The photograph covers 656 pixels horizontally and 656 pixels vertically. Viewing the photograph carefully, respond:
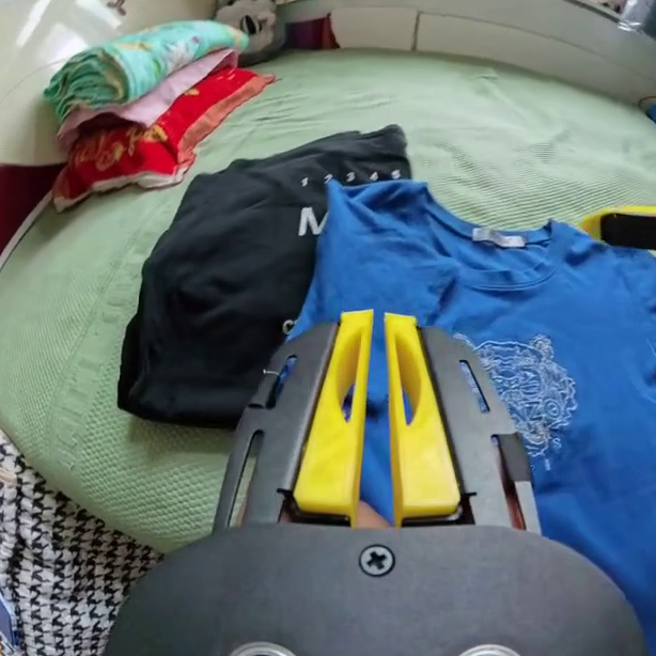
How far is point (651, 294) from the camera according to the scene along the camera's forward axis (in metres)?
0.239

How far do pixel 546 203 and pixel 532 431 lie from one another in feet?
1.136

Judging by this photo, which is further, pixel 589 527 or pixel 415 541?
pixel 589 527

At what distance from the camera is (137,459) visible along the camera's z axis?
267 millimetres

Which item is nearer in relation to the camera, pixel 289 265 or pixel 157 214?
pixel 289 265

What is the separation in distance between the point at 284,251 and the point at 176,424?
202 mm

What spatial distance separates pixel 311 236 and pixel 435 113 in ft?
1.642

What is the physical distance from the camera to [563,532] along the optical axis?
160 millimetres

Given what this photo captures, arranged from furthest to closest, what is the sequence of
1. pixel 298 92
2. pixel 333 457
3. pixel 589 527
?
pixel 298 92 → pixel 589 527 → pixel 333 457

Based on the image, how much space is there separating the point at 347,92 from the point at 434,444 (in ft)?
2.882

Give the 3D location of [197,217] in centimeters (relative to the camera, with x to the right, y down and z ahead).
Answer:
(-15.1, -12.3, 31.6)

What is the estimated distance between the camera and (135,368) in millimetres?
253

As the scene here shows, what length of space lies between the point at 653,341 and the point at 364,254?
13.84 inches

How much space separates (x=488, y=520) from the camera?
52mm

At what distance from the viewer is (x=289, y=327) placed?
268mm

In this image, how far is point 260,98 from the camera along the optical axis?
71.4cm

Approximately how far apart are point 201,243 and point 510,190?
0.420m

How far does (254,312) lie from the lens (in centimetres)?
27.3

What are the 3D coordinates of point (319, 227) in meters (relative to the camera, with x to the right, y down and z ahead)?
(-0.010, -0.107, 0.311)

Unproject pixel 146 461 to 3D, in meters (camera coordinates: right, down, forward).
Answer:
(-0.190, 0.131, 0.265)

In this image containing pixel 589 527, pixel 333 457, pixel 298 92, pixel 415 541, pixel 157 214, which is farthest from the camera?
pixel 298 92

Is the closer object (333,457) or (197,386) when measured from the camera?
(333,457)

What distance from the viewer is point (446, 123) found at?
0.497 meters
